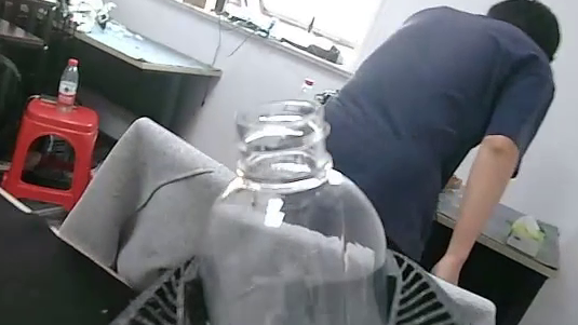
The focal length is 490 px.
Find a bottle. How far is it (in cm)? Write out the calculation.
Pixel: (294, 255)
Opposite edges: (201, 272), (386, 272)
Size in pixels = 386 - 201 = 185 px
Physical size: about 4.6 cm
Distance = focal length * physical size / size in pixels = 490 * 4.6 / 185 = 12.2 cm
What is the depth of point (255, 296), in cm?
11.7
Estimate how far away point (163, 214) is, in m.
0.74
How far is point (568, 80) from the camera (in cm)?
234.0
